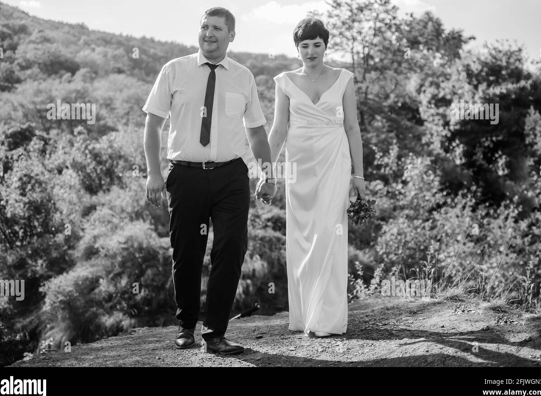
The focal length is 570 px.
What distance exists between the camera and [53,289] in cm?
1153

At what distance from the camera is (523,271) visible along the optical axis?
9.99 m

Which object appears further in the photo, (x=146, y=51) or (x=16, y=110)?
(x=146, y=51)

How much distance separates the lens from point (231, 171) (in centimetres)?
376

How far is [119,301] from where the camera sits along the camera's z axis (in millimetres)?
10974

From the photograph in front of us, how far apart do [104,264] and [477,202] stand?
1317 cm

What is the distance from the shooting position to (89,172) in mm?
15156

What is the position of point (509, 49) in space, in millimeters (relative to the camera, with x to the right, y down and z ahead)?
(9152, -5694, 21857)

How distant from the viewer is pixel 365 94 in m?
19.0

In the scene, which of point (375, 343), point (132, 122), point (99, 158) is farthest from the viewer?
point (132, 122)

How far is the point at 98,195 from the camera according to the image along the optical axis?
46.6 feet

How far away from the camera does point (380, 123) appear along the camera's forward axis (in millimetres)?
19169

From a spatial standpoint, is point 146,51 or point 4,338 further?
point 146,51

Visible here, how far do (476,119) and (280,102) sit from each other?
17.9m

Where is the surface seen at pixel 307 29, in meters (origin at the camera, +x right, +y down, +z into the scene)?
(0.28, -1.27, 4.28)

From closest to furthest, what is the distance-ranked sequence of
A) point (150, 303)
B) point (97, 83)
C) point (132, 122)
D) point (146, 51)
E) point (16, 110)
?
point (150, 303) < point (132, 122) < point (16, 110) < point (97, 83) < point (146, 51)

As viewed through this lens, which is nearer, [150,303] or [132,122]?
[150,303]

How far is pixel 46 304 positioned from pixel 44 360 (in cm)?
801

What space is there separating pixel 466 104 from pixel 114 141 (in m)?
11.9

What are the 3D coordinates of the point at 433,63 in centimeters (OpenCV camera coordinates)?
(644, -529, 2249)

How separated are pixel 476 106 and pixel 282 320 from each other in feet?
55.0

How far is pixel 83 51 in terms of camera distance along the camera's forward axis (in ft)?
118

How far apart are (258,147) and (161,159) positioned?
8976 millimetres
